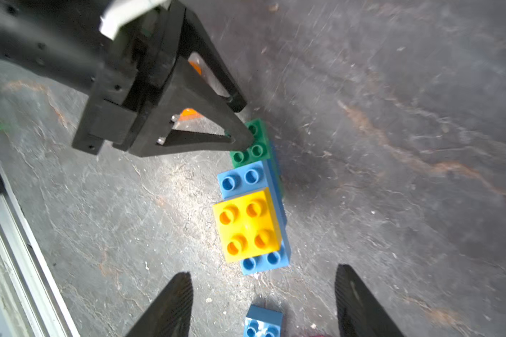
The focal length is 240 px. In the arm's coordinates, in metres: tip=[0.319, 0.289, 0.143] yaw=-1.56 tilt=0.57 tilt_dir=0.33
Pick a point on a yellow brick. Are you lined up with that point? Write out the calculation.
Yellow brick: pixel (247, 221)
Spot straight below the gripper: (276, 249)
Error right in the picture ≈ -0.017 m
Error up in the picture ≈ 0.016 m
Picture right, in the arm's axes = (cos(yaw), sin(yaw)) = (cos(-1.56), sin(-1.56)) = (0.011, -1.000)
Picture up, in the arm's axes = (-sin(yaw), cos(yaw)) = (1.000, 0.011)
Move = error right · picture right + error up · picture up = -0.017 · (0.011, -1.000) + 0.016 · (1.000, 0.011) = (0.016, 0.017) m
New position = tip + move = (0.319, 0.289) + (0.016, 0.017) = (0.335, 0.306) m
Distance to move = √(0.016² + 0.017²) = 0.023 m
Lined up (within 0.02 m)? 0.023 ≥ 0.02, so no
